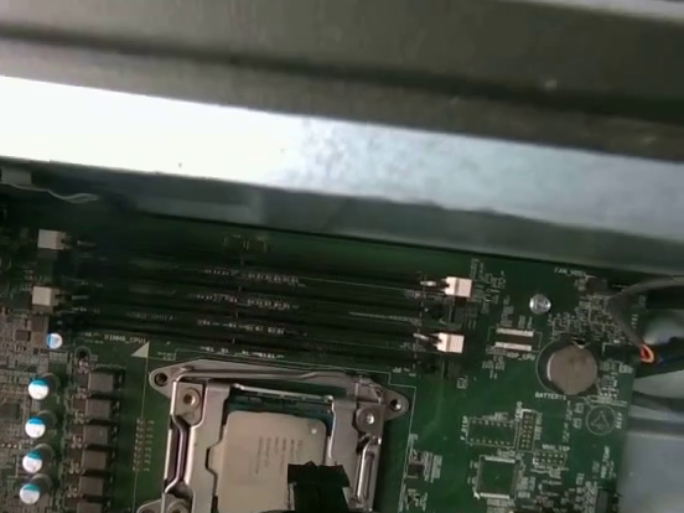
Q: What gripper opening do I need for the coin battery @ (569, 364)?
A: Around 21 millimeters, I'd say.
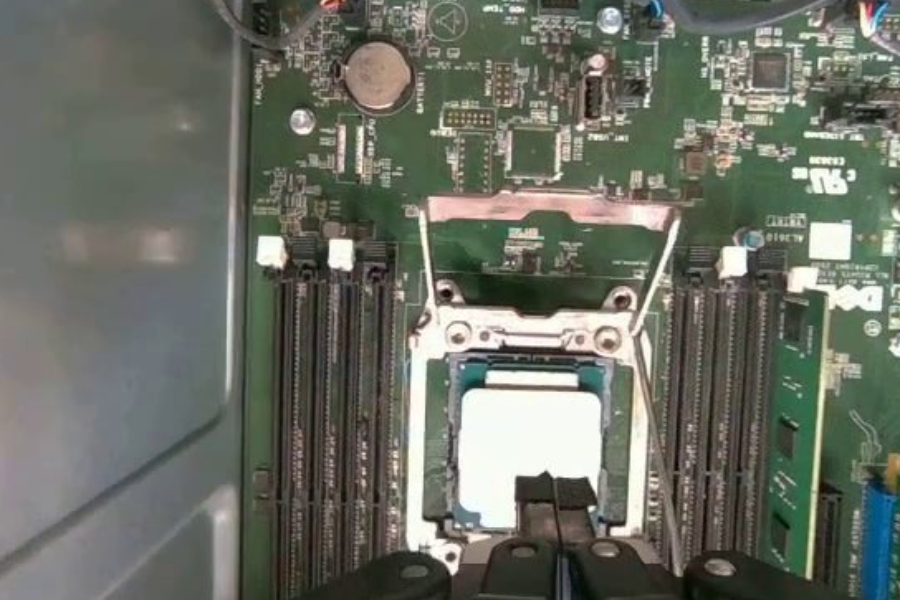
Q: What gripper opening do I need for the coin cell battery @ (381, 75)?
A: Around 21 millimeters, I'd say.
